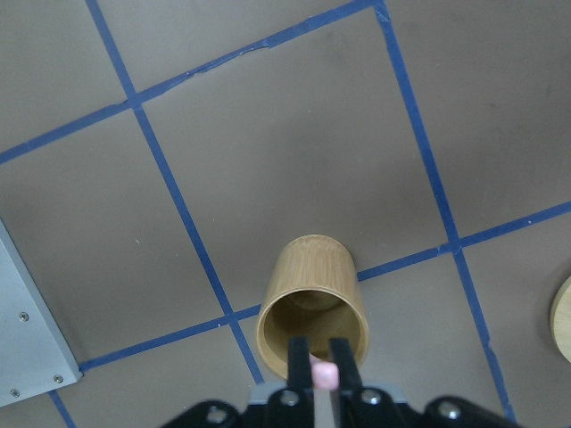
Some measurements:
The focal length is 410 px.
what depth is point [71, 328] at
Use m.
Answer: 0.46 meters
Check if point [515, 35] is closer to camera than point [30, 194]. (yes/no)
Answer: yes
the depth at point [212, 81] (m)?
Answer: 0.39 meters
